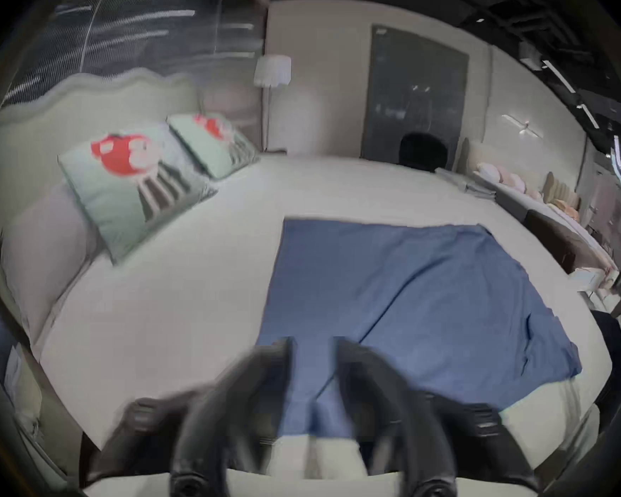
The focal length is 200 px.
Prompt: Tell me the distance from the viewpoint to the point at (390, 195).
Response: Around 65.3 cm.

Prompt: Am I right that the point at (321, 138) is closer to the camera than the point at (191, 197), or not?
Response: No.

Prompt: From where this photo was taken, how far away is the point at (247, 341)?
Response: About 22.6 cm.

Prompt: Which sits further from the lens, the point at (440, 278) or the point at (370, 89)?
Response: The point at (370, 89) is farther.

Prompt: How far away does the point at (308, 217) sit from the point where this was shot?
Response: The camera is 48.9 cm from the point at (308, 217).

